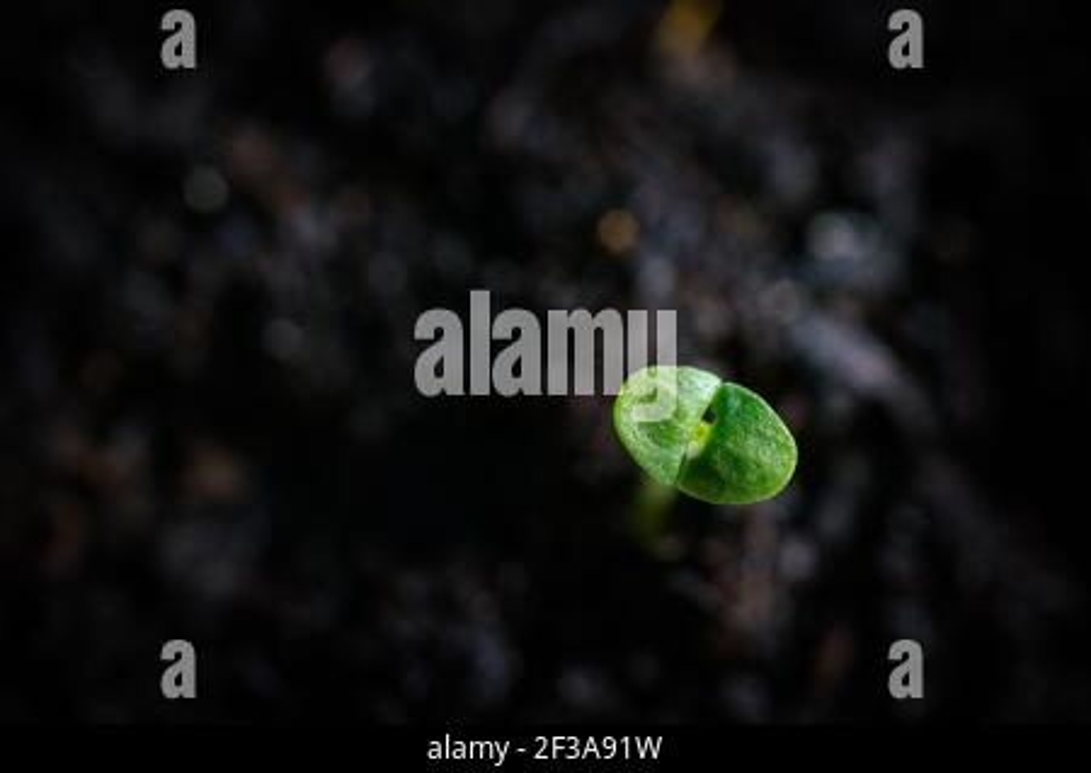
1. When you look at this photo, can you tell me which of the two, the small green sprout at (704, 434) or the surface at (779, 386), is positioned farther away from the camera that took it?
The surface at (779, 386).
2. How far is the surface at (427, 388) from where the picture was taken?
11.5 centimeters.
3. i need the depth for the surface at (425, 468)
11.5 centimeters.
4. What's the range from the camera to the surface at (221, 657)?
11.1 centimeters.
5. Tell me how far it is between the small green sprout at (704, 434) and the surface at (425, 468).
3.1 centimeters.
